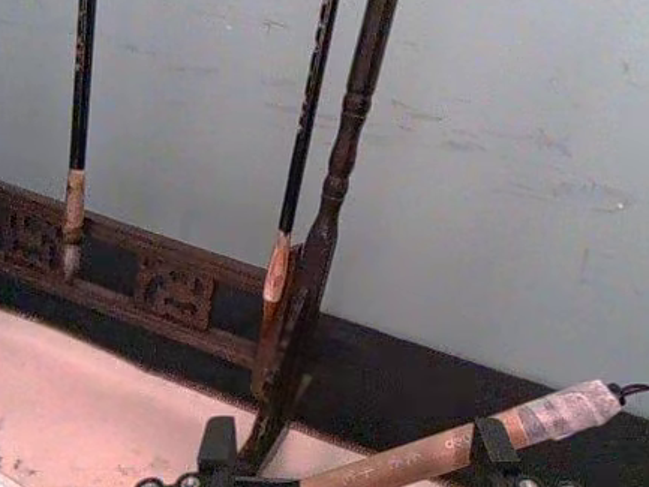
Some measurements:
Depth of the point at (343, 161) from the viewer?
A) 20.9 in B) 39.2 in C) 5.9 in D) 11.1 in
D

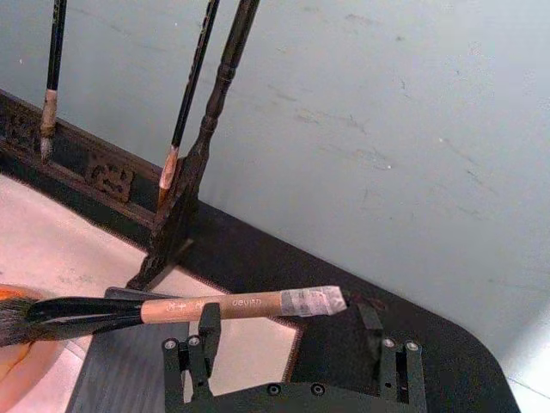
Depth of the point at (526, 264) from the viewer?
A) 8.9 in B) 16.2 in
B

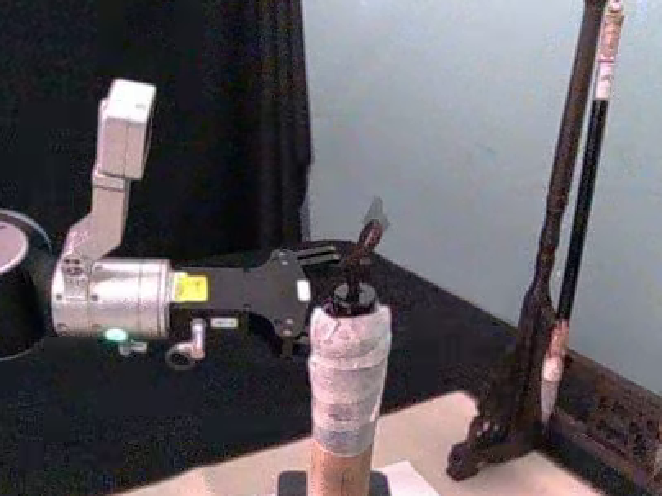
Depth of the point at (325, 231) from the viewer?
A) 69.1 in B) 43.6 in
B

